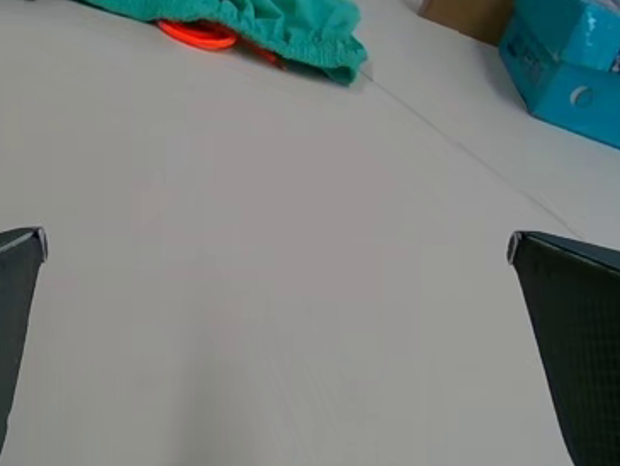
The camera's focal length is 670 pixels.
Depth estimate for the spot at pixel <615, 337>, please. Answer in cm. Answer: 7.8 centimetres
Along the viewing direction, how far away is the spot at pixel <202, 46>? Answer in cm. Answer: 42.9 centimetres
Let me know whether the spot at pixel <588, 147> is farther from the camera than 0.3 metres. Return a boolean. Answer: True
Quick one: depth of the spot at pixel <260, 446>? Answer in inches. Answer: 6.9 inches
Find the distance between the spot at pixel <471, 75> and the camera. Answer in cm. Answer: 60.4 centimetres
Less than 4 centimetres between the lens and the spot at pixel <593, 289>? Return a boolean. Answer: False
